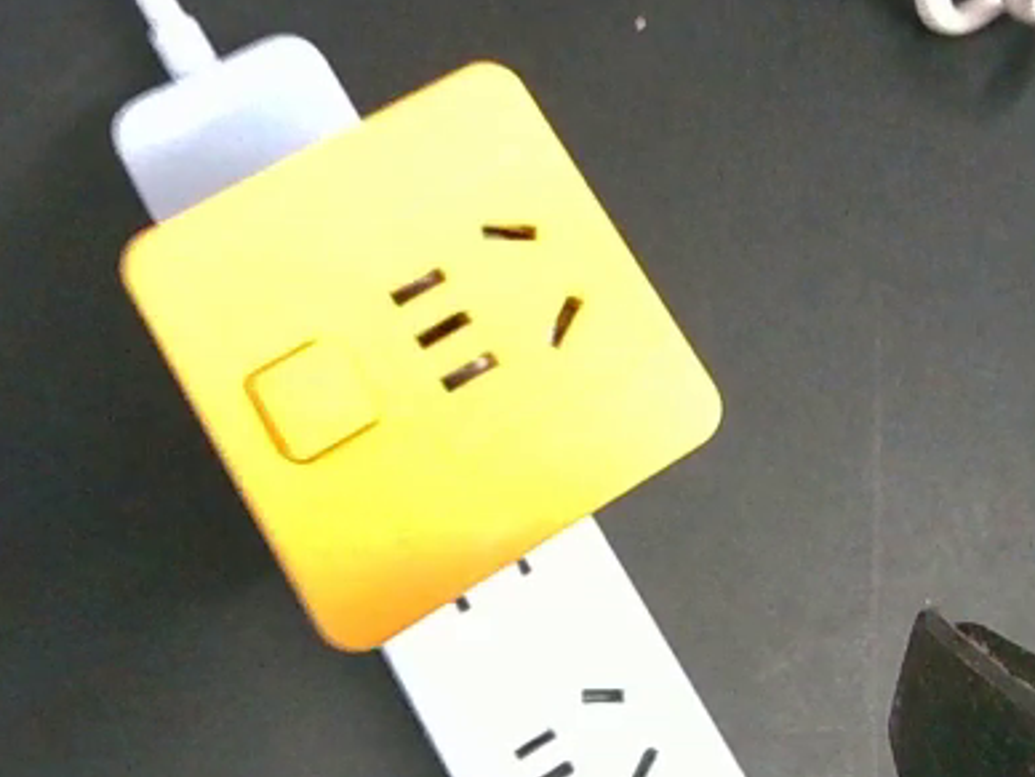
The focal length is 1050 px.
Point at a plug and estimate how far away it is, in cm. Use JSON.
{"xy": [588, 759], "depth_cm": 17.8}
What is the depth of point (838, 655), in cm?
21.3
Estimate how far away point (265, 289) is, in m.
0.133
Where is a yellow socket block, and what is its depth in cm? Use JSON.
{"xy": [428, 359], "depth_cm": 13.2}
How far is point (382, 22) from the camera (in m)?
0.237
